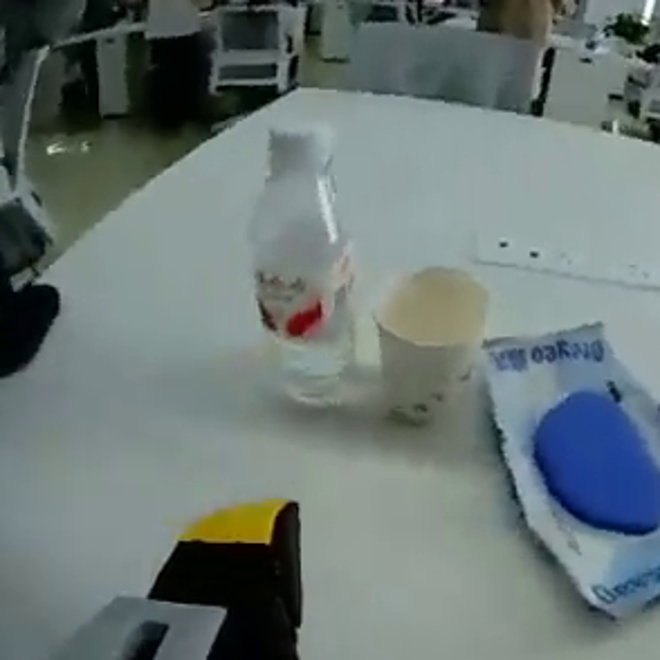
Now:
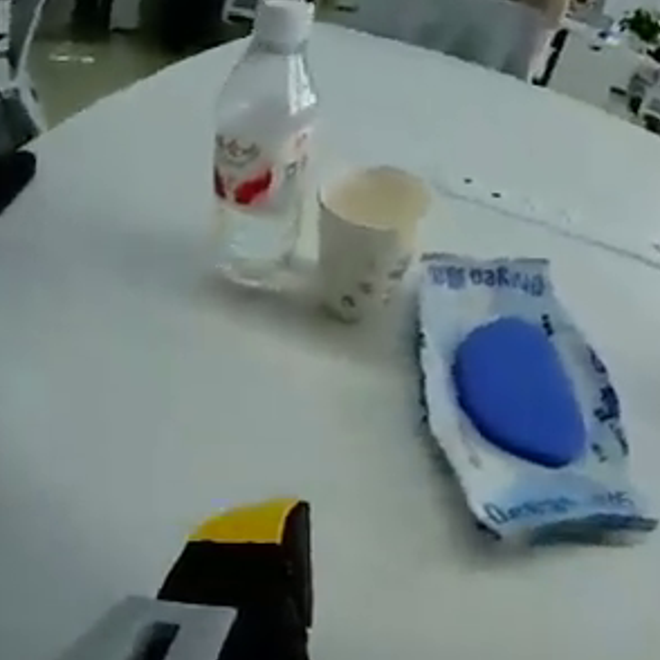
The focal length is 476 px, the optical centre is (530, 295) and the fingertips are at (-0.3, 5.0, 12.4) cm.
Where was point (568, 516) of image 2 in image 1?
out of view
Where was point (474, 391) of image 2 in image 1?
[560, 476]
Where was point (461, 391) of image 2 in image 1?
[548, 478]
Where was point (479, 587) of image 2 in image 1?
[596, 659]
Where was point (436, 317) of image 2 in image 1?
[508, 407]
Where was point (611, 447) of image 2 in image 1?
out of view
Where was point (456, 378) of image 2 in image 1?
[540, 466]
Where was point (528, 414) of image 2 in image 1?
[614, 487]
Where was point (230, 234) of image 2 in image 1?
[283, 358]
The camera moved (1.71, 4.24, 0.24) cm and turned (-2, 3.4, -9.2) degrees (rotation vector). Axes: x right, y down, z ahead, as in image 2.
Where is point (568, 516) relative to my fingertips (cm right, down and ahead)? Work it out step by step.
Match in image 1: out of view, so can't triangulate
Estimated depth ≈ 20.9 cm
Right of the camera ≈ 1.8 cm
Down from the camera ≈ 10.5 cm
Offset = (right, down, depth) - fingertips = (1.8, 10.5, 20.9) - (-0.3, 5.0, 12.4) = (2.1, 5.5, 8.5) cm
Would the fingertips close on that exact spot? no
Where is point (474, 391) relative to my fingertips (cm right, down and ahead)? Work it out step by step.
Match in image 1: (560, 476)
Lens distortion: too large to triangulate
Estimated depth ≈ 26.6 cm
Right of the camera ≈ -3.2 cm
Down from the camera ≈ 5.5 cm
Offset = (right, down, depth) - fingertips = (-3.2, 5.5, 26.6) - (-0.3, 5.0, 12.4) = (-2.9, 0.5, 14.2) cm
Would the fingertips close on that exact spot? no
